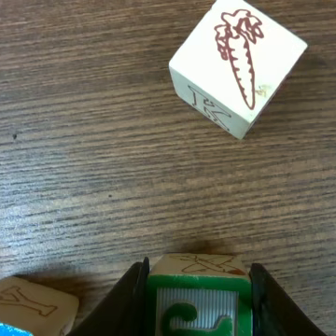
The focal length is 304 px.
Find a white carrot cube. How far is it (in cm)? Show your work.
Pixel: (237, 65)
Opposite edges: (190, 33), (275, 93)
Apparent size = sqrt((275 - 190)^2 + (93 - 33)^2) = 104 px
Actual size: about 3.2 cm
Depth = focal length * actual size / apparent size = 304 * 3.2 / 104 = 9.4 cm
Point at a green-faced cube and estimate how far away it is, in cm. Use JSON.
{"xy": [198, 311], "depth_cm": 7.9}
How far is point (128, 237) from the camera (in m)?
0.12
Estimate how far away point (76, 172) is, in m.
0.12
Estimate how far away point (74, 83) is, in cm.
12.2
